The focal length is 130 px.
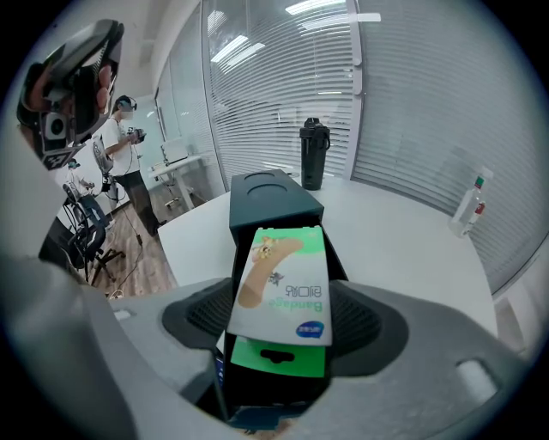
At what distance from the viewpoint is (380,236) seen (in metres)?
0.221

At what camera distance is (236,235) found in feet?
0.588

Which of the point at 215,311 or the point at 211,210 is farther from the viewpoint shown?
the point at 211,210

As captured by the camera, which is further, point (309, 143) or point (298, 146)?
point (298, 146)

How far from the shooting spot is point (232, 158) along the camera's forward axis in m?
0.966

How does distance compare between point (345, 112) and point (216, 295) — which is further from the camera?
point (345, 112)

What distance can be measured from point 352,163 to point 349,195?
0.164 meters

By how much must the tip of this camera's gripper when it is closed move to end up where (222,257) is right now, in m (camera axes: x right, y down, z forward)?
(-0.085, 0.020, 0.106)

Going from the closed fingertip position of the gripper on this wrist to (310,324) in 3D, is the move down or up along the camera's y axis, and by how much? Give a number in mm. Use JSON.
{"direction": "down", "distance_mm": 18}

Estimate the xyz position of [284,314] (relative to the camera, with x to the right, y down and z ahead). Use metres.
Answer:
(0.006, 0.067, 0.075)

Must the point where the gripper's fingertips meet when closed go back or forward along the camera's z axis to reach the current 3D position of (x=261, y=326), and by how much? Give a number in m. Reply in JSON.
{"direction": "back", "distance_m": 0.037}

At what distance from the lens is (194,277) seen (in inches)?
7.07

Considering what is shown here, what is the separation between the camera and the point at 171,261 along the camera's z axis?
0.202 meters

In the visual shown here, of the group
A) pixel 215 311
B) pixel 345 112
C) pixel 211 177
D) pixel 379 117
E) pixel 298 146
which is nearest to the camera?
pixel 215 311

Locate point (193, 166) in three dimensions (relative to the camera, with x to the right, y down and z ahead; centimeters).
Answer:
(-119.7, -72.3, 165.0)

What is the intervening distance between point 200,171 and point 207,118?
31.65 inches

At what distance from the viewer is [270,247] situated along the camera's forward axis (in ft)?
0.357

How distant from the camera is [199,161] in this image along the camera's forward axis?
4.625ft

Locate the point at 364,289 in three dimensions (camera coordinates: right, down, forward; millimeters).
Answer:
(52, 43, 61)

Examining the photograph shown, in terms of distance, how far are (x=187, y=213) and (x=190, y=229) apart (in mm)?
87

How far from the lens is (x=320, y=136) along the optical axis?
29.7 centimetres

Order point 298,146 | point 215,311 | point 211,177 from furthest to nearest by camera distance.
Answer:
point 211,177
point 298,146
point 215,311

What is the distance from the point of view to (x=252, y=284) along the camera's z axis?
9.2cm

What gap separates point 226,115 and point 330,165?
0.808 meters

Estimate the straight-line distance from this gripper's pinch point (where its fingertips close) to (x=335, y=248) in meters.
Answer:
0.157

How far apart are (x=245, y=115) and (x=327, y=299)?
2.952 feet

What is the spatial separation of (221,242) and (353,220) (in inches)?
11.42
